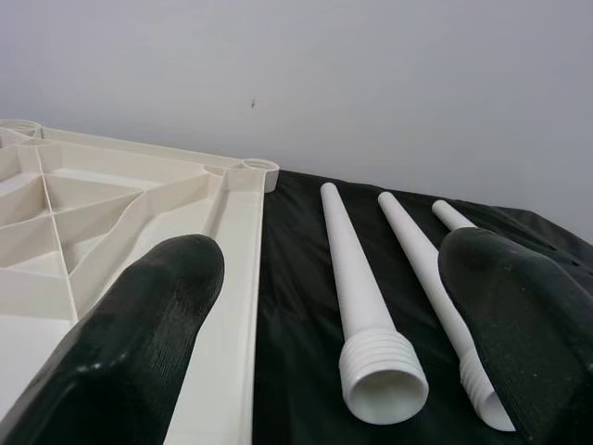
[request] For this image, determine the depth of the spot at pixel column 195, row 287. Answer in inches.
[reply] 3.2 inches.
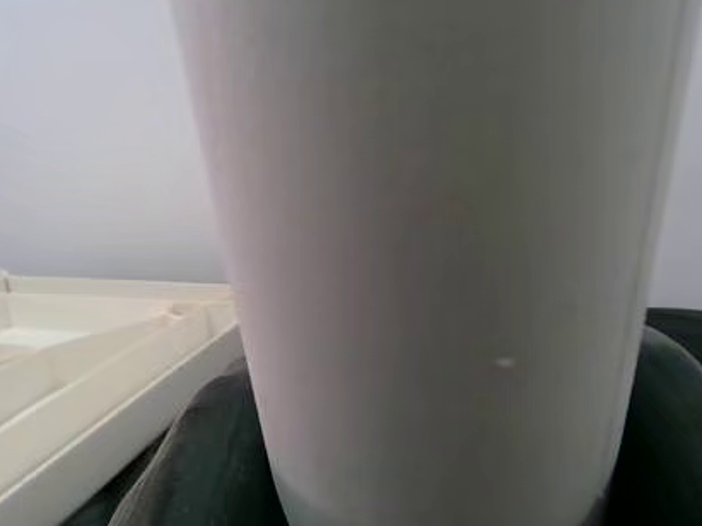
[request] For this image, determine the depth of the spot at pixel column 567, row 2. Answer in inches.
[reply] 2.0 inches.
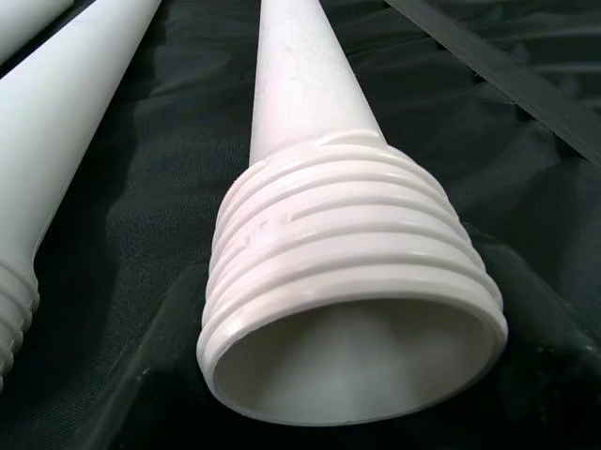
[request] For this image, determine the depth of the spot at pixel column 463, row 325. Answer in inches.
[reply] 2.6 inches.
